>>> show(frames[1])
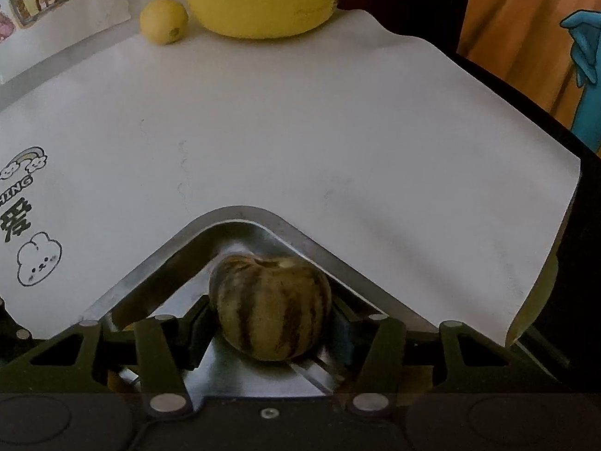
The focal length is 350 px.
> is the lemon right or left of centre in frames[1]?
left
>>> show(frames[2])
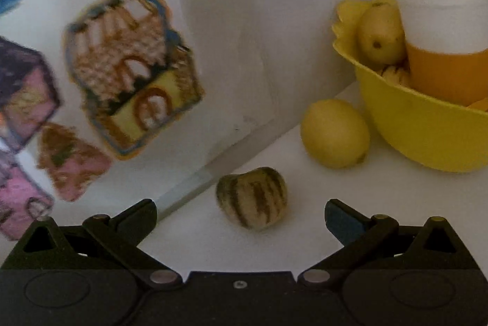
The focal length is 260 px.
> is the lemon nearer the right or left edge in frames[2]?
right
